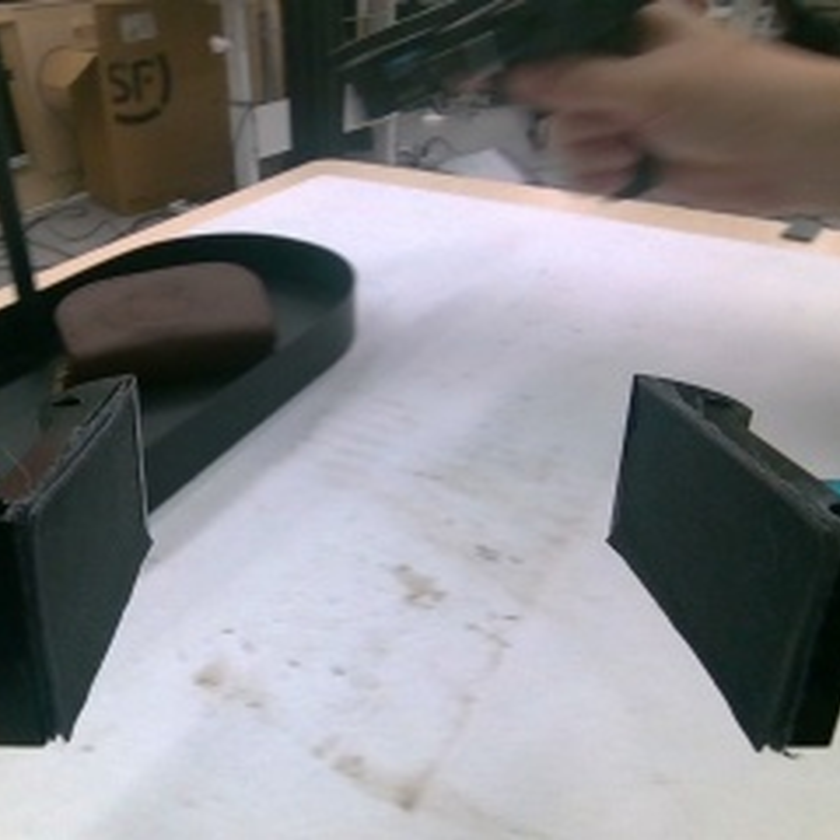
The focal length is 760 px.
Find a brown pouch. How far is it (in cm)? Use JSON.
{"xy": [169, 323], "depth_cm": 37.2}
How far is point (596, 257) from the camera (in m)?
0.502
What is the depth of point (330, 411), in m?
0.355
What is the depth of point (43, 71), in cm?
253.3
